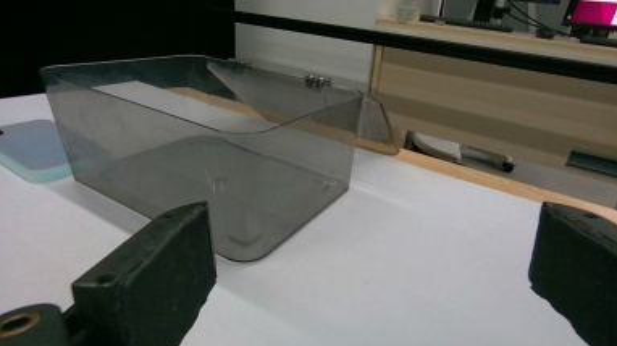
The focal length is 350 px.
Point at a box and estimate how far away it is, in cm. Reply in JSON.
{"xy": [189, 128], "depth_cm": 21.3}
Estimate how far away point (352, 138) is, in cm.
32.5
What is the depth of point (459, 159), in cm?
190.6
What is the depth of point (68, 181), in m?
0.323
